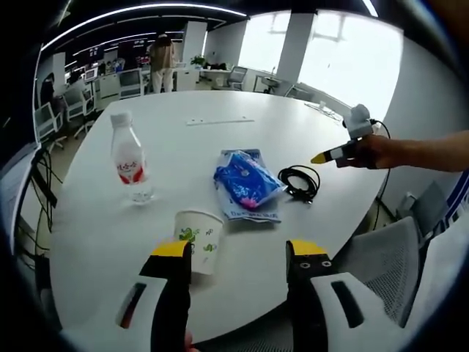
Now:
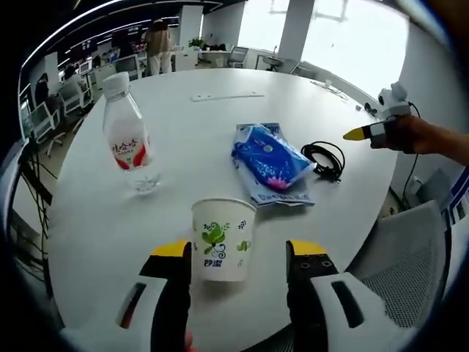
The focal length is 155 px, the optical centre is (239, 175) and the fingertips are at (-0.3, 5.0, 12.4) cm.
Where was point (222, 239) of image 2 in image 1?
[193, 240]
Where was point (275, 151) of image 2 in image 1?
[250, 175]
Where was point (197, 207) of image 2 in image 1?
[178, 217]
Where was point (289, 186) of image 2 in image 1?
[259, 205]
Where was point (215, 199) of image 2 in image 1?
[191, 211]
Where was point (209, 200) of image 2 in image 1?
[187, 212]
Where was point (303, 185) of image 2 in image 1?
[274, 205]
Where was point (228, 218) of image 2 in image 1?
[199, 226]
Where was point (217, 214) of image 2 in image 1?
[191, 222]
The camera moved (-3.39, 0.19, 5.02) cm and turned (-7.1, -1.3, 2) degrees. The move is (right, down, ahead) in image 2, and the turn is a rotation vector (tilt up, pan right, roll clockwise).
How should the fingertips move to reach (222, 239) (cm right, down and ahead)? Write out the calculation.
Same point in image 1: (193, 240)
Lens distortion: too large to triangulate
Estimated depth ≈ 13.0 cm
Right of the camera ≈ -1.5 cm
Down from the camera ≈ 5.8 cm
Offset = (right, down, depth) - fingertips = (-1.5, 5.8, 13.0) - (-0.3, 5.0, 12.4) = (-1.2, 0.8, 0.6) cm
Is that point where the fingertips would close? maybe
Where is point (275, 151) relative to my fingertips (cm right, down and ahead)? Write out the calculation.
Same point in image 1: (250, 175)
Lens distortion: small
With the camera's turn undone = (250, 175) rotated by (7.1, 1.3, -2) degrees = (253, 155)
Parallax in x = 253 - 275 = -22 px
Pixels from centre = 253 - 239 = 14 px
Depth = (focal length * move right - pixels from centre * move ahead) / parallax = (155 * (-3.39) - 14 * 5.02) / (-22) = (-525.45 - 70.28) / (-22) = -595.73 / (-22) = 27.1 cm
Right of the camera = (x - centre x) * depth / focal length = (275 - 239) * 27.1 / 155 = 6.3 cm
Down from the camera = (y - centre y) * depth / focal length = (151 - 175) * 27.1 / 155 = -4.2 cm
Offset = (right, down, depth) - fingertips = (6.3, -4.2, 27.1) - (-0.3, 5.0, 12.4) = (6.6, -9.2, 14.7) cm
Is that point where the fingertips would close? no
